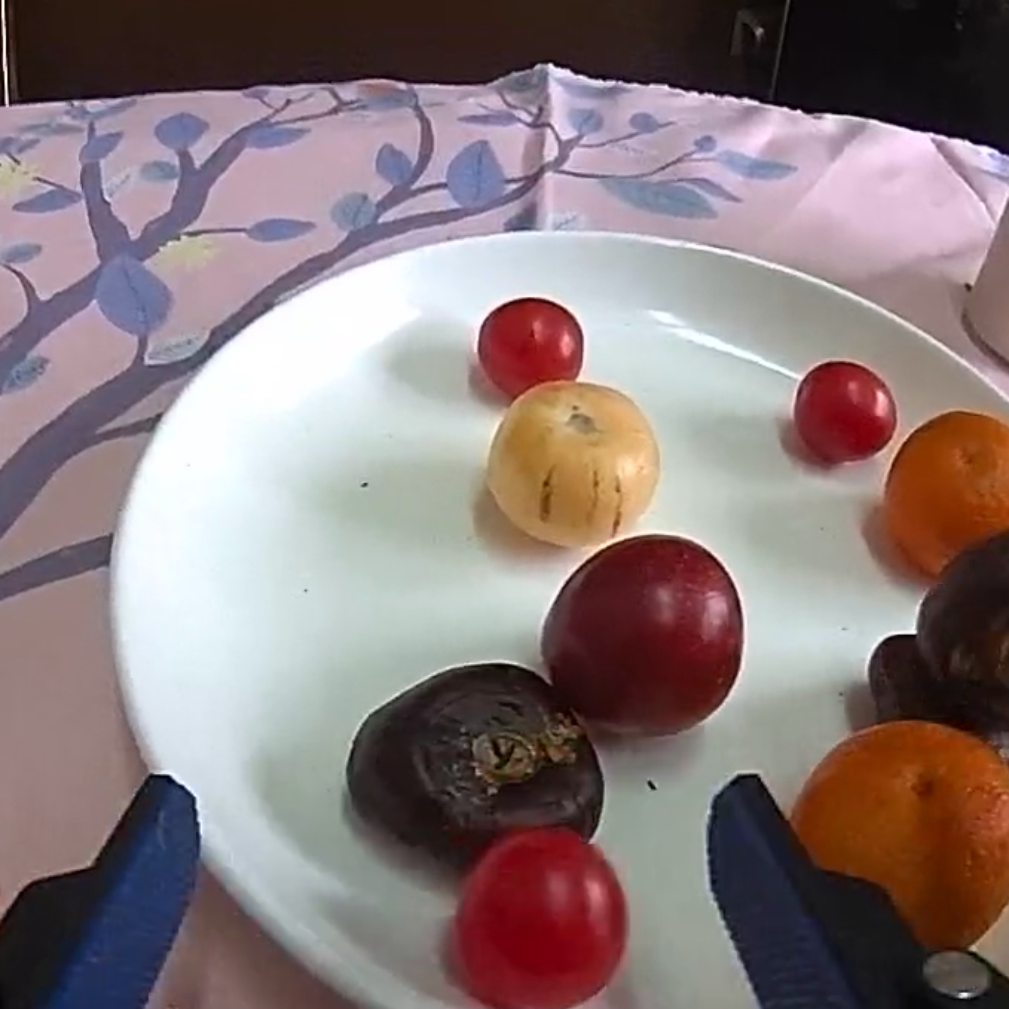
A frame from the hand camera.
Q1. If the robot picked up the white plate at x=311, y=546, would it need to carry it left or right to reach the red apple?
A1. Right

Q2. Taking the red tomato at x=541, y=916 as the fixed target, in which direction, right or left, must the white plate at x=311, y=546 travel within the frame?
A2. Right

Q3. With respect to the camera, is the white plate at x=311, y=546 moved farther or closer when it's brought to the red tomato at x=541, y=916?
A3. Closer

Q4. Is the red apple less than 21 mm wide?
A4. No

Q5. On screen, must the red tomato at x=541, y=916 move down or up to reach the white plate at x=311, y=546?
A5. Up

